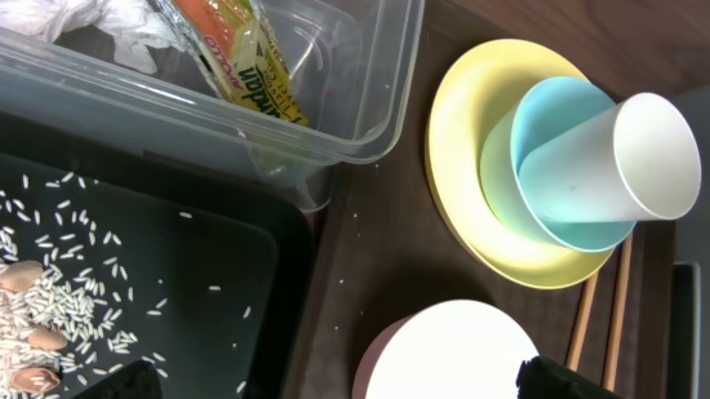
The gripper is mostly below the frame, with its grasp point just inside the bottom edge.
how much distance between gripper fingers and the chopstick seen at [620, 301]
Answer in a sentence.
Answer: The distance separating the chopstick seen at [620, 301] from the fingertips is 13.0 inches.
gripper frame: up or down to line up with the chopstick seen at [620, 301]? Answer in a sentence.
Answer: In the gripper's frame, pointing straight at the chopstick seen at [620, 301] requires the gripper to move down.
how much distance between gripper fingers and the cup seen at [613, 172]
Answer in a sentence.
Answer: The distance separating the cup seen at [613, 172] from the fingertips is 8.3 inches.
